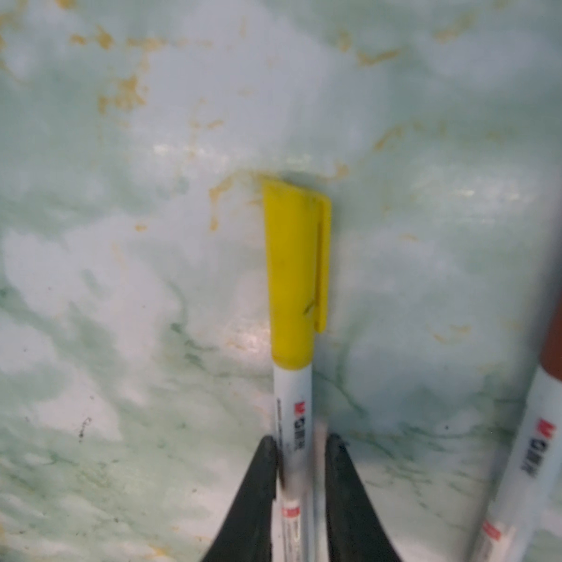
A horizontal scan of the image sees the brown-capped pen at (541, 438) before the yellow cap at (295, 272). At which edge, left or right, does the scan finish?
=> Left.
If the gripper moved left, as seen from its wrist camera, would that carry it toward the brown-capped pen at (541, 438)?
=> No.
